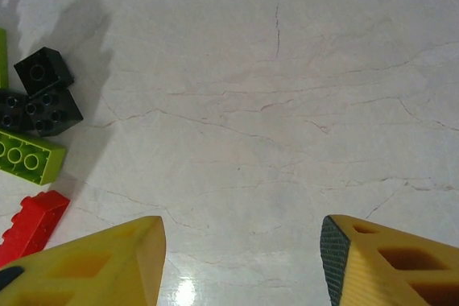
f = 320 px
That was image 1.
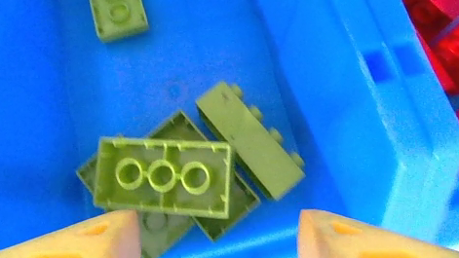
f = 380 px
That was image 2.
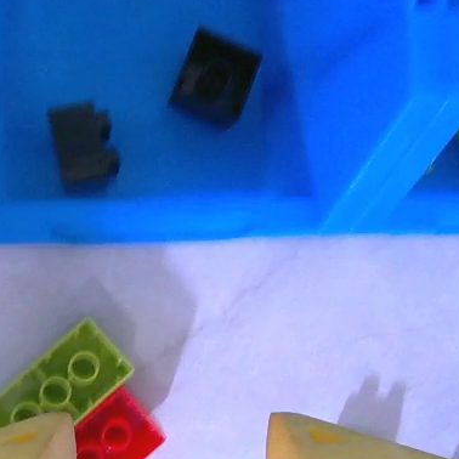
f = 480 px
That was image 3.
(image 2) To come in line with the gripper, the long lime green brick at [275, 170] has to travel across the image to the left.
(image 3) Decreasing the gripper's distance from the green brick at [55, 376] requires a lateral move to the left.
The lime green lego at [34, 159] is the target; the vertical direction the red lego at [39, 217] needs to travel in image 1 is up.
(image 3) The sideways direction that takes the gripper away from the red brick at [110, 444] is right.
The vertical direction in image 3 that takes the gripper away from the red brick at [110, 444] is up.
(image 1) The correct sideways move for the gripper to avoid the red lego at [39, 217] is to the right.
